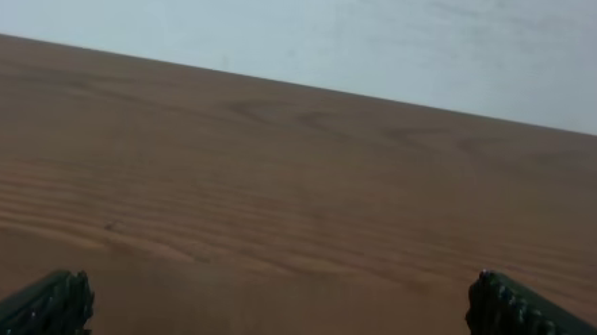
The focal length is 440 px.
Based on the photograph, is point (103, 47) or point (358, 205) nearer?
point (358, 205)

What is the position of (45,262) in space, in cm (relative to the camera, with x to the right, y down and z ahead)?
(-16.7, 6.3, 28.6)

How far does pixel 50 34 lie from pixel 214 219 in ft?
1.314

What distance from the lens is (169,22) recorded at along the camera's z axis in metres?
0.559

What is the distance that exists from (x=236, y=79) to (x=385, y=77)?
207 mm

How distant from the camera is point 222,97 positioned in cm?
53.2

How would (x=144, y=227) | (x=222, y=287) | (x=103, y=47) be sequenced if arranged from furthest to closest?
(x=103, y=47)
(x=144, y=227)
(x=222, y=287)

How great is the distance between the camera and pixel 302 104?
563 millimetres

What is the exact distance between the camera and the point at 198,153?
0.426 meters

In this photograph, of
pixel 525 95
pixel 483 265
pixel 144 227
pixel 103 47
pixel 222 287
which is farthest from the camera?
pixel 525 95

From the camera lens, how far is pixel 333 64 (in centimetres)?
60.0

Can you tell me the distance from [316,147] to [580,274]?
266 mm

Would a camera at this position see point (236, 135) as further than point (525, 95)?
No

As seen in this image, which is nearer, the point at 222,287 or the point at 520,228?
the point at 222,287

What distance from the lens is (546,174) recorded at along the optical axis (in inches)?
21.24

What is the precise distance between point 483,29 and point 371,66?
0.154 m

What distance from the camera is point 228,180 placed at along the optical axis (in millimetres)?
399

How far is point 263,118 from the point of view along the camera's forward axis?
0.510m

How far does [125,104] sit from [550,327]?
1.547ft

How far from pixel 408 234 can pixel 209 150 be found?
0.202 meters

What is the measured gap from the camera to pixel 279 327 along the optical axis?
28.6 cm

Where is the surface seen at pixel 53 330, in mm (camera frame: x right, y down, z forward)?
(-47, 31, 84)

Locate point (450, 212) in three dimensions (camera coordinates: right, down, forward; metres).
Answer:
(0.145, 0.043, 0.432)
